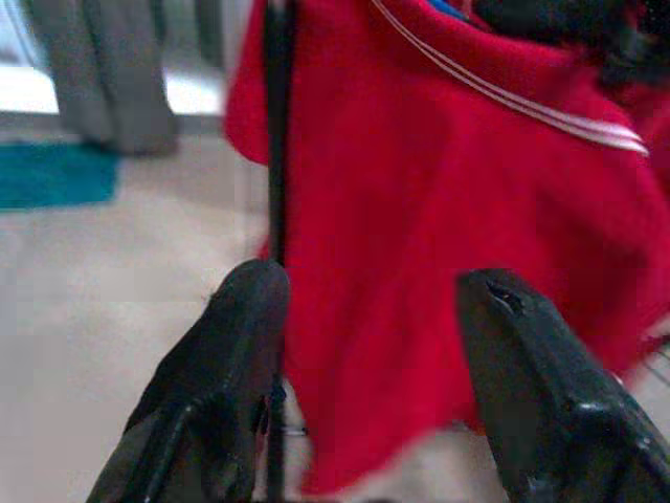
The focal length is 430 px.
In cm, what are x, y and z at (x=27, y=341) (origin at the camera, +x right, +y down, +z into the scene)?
(-62.5, 17.6, 85.2)

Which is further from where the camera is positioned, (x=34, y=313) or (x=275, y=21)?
(x=34, y=313)

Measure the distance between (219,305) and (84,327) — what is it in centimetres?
95.5

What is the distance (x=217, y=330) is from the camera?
0.236ft

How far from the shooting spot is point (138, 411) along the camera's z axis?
0.065m

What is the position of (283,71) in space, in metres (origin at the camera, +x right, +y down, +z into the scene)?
(-0.053, -0.169, 0.399)

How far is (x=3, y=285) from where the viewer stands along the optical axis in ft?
2.978

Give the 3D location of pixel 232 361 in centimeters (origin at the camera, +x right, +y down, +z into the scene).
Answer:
(-1.6, 1.6, 6.5)

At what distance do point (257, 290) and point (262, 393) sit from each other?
19 mm

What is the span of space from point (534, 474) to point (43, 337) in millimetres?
1020

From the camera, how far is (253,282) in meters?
0.084

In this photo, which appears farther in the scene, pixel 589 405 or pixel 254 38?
pixel 254 38

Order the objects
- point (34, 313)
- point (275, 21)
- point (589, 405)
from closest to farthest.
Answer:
point (589, 405), point (275, 21), point (34, 313)

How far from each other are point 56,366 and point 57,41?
2.405 ft

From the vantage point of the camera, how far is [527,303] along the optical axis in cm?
7.5

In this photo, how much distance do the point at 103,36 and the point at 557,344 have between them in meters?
1.223

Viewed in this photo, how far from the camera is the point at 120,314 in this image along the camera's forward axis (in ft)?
2.948

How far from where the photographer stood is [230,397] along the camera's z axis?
0.061 m

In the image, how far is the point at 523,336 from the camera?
6.8 centimetres

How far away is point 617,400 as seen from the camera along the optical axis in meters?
0.060

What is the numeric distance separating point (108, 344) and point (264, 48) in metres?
0.722

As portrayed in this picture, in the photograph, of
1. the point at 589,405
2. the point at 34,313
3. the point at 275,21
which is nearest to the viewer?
the point at 589,405

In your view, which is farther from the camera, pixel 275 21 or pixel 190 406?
pixel 275 21
